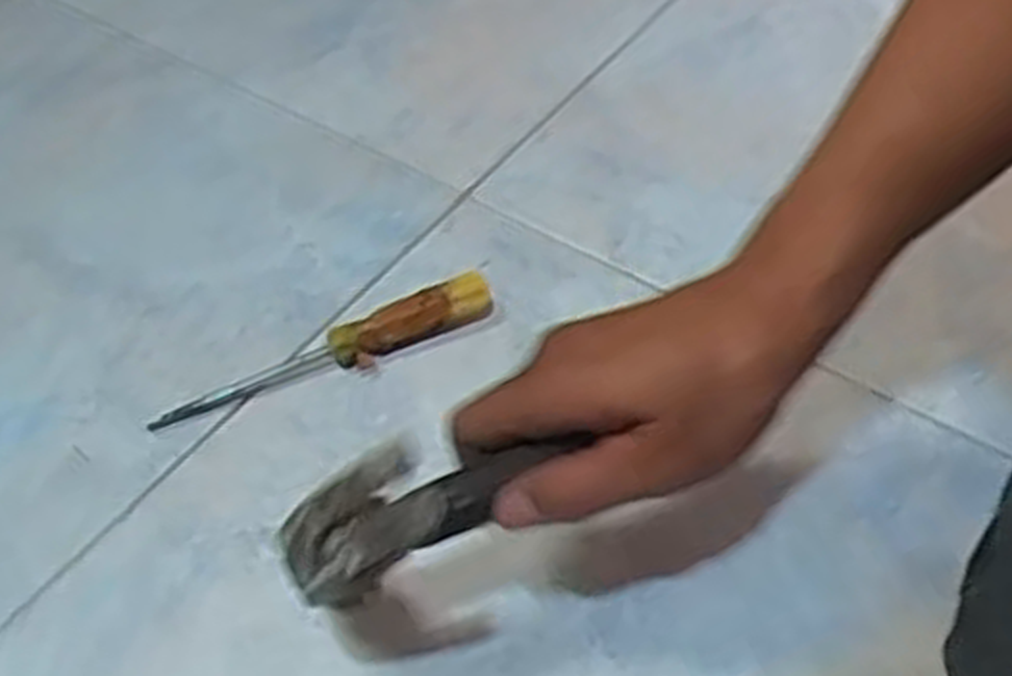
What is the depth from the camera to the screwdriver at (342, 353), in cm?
60.4
